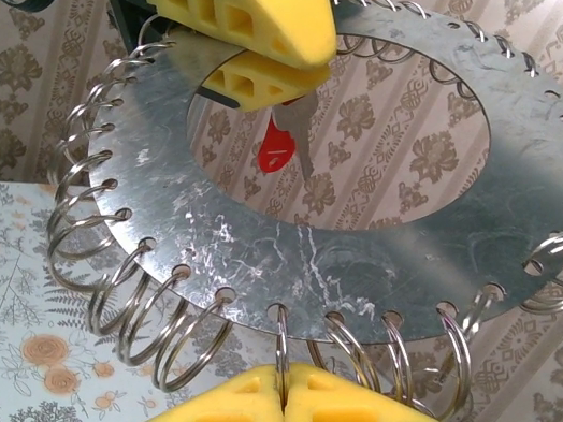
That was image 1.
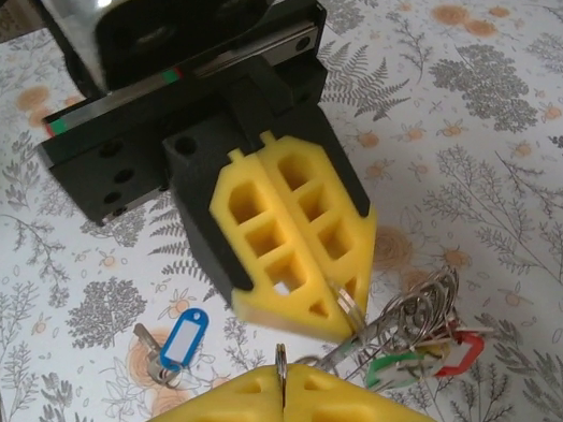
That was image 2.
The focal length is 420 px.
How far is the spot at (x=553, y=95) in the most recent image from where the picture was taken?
Roughly 412mm.
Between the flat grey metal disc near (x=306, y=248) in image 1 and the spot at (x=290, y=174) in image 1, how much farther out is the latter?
Roughly 650mm.
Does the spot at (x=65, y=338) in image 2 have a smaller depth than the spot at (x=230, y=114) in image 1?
Yes.
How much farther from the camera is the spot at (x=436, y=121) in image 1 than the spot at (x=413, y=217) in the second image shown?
234mm.
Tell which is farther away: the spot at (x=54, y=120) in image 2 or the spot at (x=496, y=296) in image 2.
The spot at (x=496, y=296) in image 2.
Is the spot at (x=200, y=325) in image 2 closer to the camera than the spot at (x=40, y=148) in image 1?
Yes.
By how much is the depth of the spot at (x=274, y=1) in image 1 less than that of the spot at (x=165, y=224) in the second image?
238mm.
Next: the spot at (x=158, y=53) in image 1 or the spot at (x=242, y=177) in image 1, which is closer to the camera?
The spot at (x=158, y=53) in image 1.
